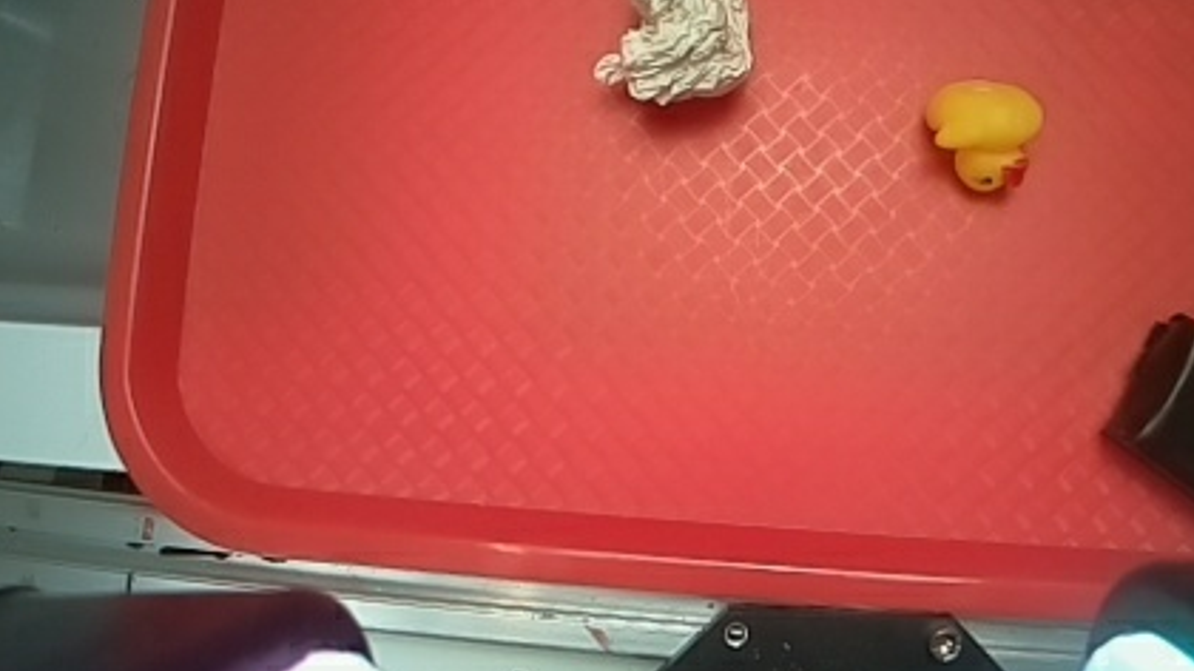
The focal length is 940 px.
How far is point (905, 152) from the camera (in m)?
0.29
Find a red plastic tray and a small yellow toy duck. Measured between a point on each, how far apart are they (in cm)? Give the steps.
Red plastic tray: pixel (774, 470), depth ≈ 27.9 cm
Small yellow toy duck: pixel (987, 132), depth ≈ 27.4 cm
Gap in the image plane ≈ 11.8 cm
Depth gap = 27.9 - 27.4 = 0.5 cm
Distance = sqrt(gap in the image plane^2 + depth gap^2) = sqrt(11.8^2 + 0.5^2) = 11.8 cm
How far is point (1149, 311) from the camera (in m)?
0.28
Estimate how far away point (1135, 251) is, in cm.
28.5
